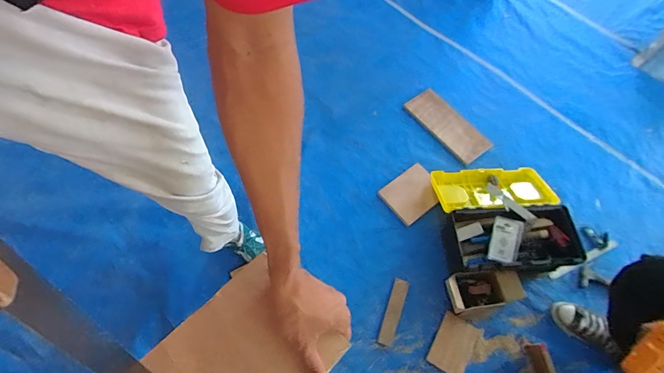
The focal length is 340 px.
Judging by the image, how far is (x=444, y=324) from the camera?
1.15 meters

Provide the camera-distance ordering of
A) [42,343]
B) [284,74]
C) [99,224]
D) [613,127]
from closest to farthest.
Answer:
[284,74] → [42,343] → [99,224] → [613,127]

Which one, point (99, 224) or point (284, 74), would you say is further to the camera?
point (99, 224)

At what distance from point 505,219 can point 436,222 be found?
0.742 ft

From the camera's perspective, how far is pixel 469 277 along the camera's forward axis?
45.36 inches

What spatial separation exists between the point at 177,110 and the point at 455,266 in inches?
40.02

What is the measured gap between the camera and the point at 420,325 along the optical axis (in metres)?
1.15

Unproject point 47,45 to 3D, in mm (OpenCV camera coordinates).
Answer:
(-270, -134, 321)

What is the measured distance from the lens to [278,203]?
34.5 cm

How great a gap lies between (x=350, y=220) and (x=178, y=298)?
645mm

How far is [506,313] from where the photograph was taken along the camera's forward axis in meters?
1.18

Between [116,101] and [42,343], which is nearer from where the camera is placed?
[116,101]

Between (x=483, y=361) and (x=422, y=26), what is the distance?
5.078ft

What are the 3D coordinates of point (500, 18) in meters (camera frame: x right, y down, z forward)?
(0.952, -0.951, 1.932)

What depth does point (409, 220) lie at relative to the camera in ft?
4.17

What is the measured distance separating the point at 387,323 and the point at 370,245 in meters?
0.27

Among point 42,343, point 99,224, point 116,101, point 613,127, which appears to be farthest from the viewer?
point 613,127

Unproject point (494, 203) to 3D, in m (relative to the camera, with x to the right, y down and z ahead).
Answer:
(0.600, 0.064, 1.267)

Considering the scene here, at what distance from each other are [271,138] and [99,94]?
0.23 metres

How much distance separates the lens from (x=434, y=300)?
1179mm

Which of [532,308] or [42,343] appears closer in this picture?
[42,343]

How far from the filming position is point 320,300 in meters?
0.40

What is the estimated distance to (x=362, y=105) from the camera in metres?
1.60
